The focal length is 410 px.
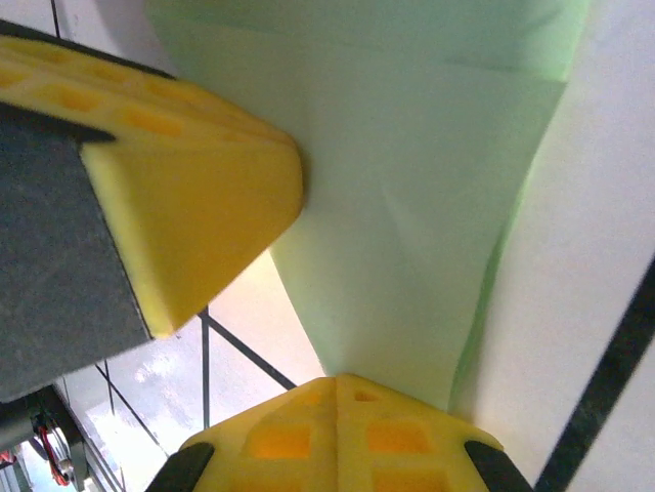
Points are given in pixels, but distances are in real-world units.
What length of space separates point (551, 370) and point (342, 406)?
0.036m

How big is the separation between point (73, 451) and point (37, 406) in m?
0.068

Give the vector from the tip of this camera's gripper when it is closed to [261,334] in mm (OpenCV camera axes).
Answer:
(-20, -11, 19)

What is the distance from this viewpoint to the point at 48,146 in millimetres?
50

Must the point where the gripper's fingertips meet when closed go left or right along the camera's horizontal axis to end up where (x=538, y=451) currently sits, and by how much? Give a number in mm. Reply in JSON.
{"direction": "right", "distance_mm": 33}

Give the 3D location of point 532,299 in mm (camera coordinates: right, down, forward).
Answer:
(31, 7, 61)

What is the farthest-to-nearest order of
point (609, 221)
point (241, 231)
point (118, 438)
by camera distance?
1. point (118, 438)
2. point (241, 231)
3. point (609, 221)

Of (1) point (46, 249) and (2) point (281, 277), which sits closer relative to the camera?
(1) point (46, 249)

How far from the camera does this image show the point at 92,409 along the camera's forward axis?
27.7cm

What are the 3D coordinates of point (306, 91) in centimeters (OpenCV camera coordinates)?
(-0.4, -3.1, 7.9)

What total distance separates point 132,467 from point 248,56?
10.09 inches

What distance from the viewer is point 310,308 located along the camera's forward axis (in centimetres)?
9.5

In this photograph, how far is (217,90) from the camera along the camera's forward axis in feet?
0.315

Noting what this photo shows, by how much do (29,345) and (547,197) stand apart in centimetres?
8.4

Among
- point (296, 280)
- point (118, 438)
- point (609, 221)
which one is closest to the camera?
point (609, 221)

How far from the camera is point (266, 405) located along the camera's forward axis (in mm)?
77

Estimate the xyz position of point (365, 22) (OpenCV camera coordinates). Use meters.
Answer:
(0.006, -0.038, 0.067)

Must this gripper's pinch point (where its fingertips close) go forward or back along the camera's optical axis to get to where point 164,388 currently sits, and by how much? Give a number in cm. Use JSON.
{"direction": "forward", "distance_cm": 8.0}

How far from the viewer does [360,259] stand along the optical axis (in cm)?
8.1

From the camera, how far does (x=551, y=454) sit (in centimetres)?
6.5

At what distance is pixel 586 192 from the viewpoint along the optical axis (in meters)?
0.052

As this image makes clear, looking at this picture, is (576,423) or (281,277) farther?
(281,277)

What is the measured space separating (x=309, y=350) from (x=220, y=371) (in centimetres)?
4.9

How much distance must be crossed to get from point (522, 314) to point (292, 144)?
0.171ft

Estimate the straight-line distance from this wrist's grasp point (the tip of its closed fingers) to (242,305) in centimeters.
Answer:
3.9

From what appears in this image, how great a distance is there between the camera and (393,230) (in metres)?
0.074
